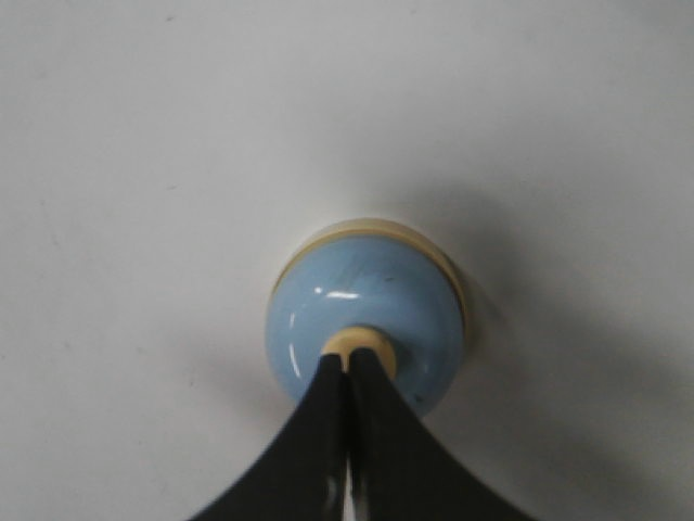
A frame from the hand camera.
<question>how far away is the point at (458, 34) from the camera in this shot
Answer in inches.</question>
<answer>I'd say 6.4 inches.</answer>
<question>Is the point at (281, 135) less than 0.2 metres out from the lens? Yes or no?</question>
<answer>Yes.</answer>
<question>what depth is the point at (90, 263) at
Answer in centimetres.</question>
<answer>Its depth is about 18.6 centimetres.</answer>
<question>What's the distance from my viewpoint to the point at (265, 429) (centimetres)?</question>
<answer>About 19.1 centimetres.</answer>
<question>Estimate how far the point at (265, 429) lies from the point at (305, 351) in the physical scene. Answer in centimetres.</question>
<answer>Roughly 6.1 centimetres in a straight line.</answer>
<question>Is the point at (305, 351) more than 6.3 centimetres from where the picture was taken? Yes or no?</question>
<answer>Yes.</answer>
